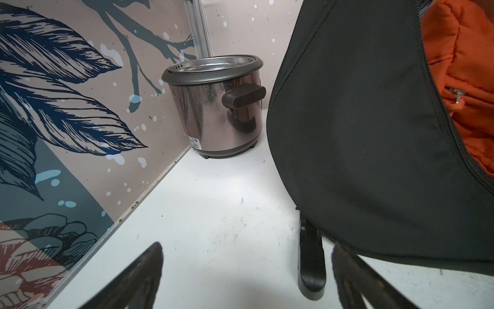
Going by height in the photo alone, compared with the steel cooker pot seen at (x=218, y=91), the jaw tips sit lower.
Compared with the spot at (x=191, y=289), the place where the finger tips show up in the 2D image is higher.
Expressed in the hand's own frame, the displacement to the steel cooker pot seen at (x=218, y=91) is 1.8 inches left, 1.5 inches up and 9.7 inches forward.
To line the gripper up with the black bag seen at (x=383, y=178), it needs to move 5.4 inches right.
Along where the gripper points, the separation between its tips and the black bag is 3.2 inches.
